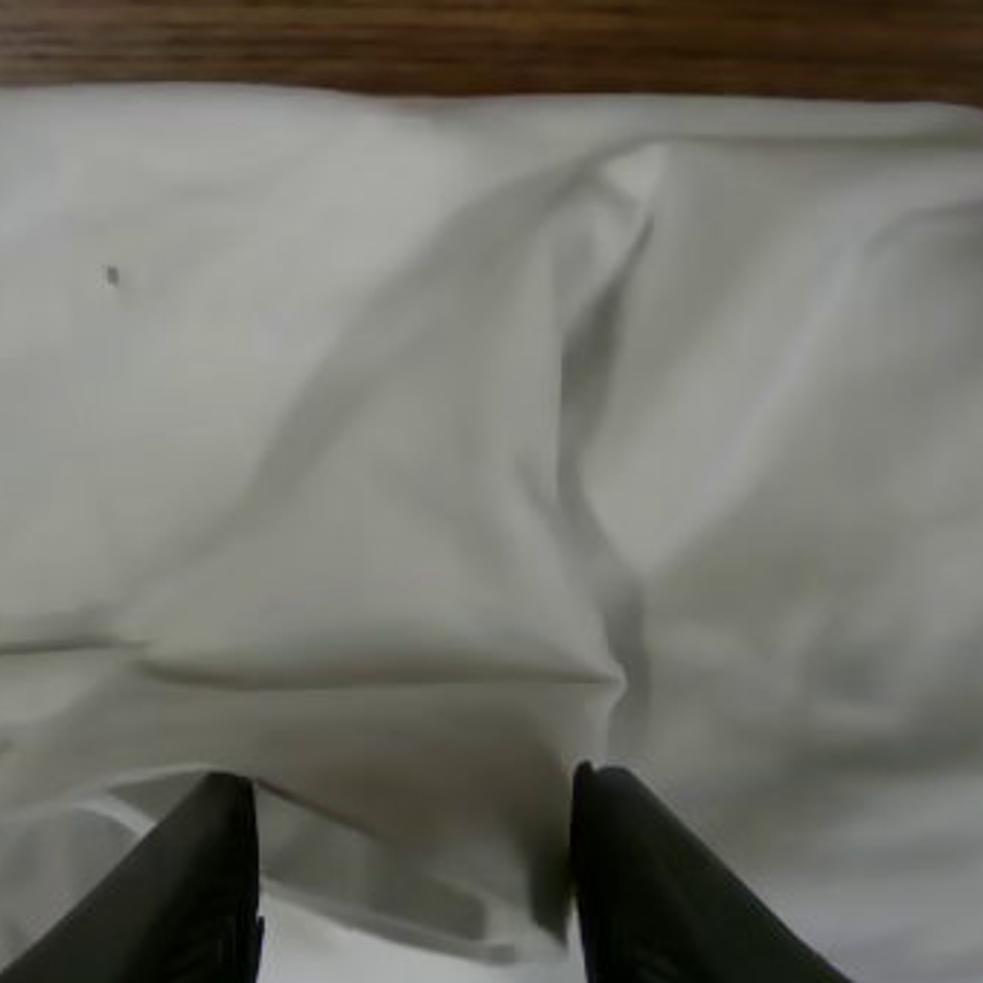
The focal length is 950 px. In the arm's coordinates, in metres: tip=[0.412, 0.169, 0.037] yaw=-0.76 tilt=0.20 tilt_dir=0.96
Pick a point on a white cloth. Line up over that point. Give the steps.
White cloth: at (385, 376)
Going straight down, the gripper lands at: (443, 666)
Gap right in the picture ≈ -0.008 m
Gap up in the picture ≈ 0.038 m
Picture right, in the arm's axes = (cos(yaw), sin(yaw)) = (cos(-0.76), sin(-0.76)) = (0.725, -0.689)
Picture up, in the arm's axes = (-sin(yaw), cos(yaw)) = (0.689, 0.725)
Move = gap right × picture right + gap up × picture up = -0.008 × (0.725, -0.689) + 0.038 × (0.689, 0.725) = (0.020, 0.033) m
Goal = tip + move = (0.412, 0.169) + (0.020, 0.033) = (0.432, 0.202) m
Distance to move = √(0.020² + 0.033²) = 0.039 m
Lined up already (within 0.02 m)? 0.039 ≥ 0.02, so no
